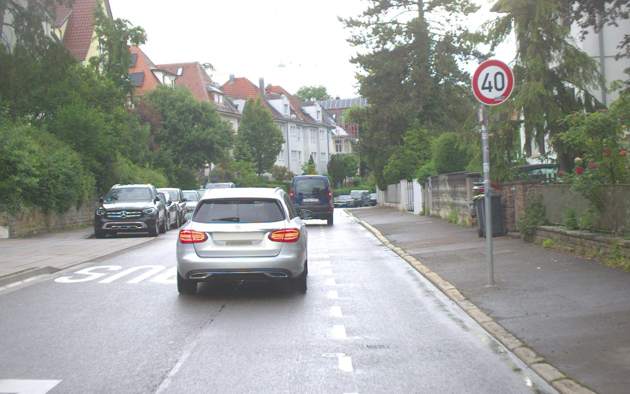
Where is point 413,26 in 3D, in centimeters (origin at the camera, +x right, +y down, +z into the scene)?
(528, -903, 6171)

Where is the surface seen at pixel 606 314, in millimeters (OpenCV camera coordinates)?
(2848, 1143, 11324)

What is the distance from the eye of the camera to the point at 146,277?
721 inches

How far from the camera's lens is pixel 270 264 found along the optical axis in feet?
47.9

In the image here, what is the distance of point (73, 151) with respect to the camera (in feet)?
131

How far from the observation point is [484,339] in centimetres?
1079

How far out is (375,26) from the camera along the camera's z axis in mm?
63735

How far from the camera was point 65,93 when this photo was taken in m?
49.2

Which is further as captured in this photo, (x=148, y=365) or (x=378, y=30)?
(x=378, y=30)

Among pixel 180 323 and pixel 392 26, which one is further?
pixel 392 26

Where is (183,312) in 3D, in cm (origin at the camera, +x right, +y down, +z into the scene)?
(-152, 133, 1345)

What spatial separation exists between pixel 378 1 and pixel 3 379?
55462 mm

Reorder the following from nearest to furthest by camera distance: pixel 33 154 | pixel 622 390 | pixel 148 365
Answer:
pixel 622 390 → pixel 148 365 → pixel 33 154

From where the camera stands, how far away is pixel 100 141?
45.2 metres

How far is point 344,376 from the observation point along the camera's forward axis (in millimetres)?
9037

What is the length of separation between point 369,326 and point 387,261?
354 inches

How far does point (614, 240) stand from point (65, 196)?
24.6 metres

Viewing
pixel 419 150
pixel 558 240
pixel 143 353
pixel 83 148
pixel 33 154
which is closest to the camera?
pixel 143 353

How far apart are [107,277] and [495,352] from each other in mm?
9507

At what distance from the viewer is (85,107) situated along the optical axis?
4524cm

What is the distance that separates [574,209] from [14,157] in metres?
19.6

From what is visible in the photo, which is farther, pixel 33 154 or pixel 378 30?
pixel 378 30

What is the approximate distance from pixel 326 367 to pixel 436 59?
53347 millimetres
